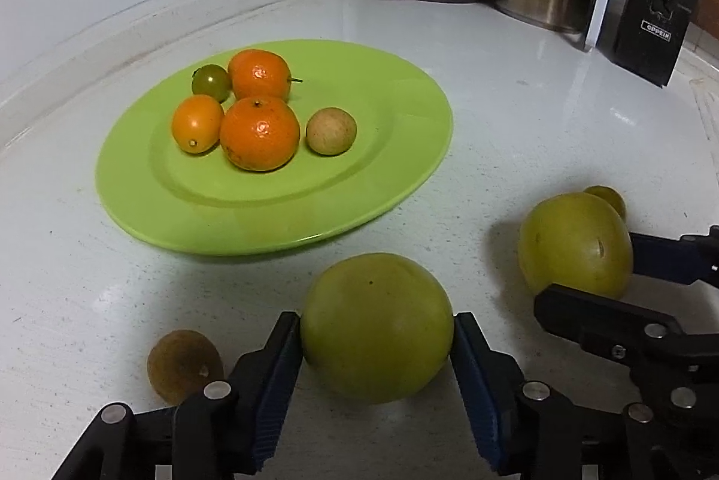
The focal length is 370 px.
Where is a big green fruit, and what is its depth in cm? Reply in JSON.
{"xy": [378, 319], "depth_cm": 9.6}
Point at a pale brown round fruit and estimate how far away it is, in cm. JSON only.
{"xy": [331, 129], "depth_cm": 18.5}
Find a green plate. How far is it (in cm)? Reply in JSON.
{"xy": [175, 200], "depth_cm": 16.3}
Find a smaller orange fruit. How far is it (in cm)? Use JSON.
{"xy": [195, 124], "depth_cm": 17.9}
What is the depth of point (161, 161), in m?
0.189
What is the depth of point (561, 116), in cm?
25.5
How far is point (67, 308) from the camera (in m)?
0.131
